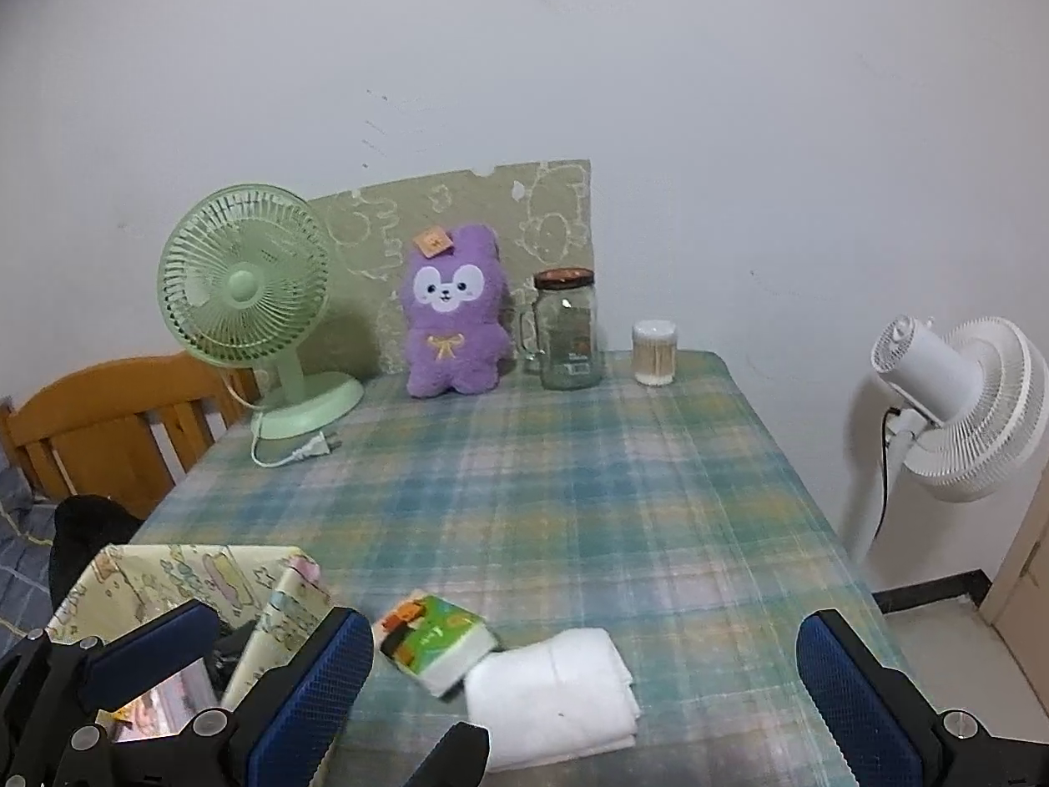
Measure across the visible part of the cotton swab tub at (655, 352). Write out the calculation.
True size: about 8.3 cm
Opposite edges: (654, 320), (654, 386)
Apparent size = 386 - 320 = 66 px
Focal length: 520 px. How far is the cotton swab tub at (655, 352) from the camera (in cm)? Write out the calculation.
Depth = focal length * true size / apparent size = 520 * 8.3 / 66 = 65.4 cm
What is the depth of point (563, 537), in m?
0.40
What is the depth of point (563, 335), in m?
0.60
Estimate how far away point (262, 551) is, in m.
0.25
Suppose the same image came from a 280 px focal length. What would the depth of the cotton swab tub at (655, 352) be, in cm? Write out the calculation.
Depth = focal length * true size / apparent size = 280 * 8.3 / 66 = 35.2 cm
